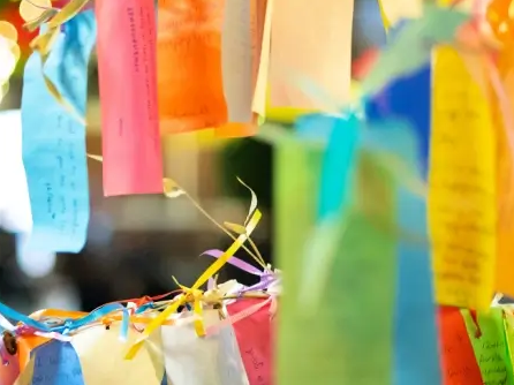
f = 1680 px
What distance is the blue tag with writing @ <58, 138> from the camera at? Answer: It's 107 centimeters away.
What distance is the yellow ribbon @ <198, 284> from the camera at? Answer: It's 110 centimeters away.
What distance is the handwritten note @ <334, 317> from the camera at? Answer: It's 78 centimeters away.
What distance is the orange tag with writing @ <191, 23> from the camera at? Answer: It's 103 centimeters away.
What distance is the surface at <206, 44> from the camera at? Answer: It's 102 centimeters away.
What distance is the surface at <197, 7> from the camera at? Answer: It's 102 centimeters away.
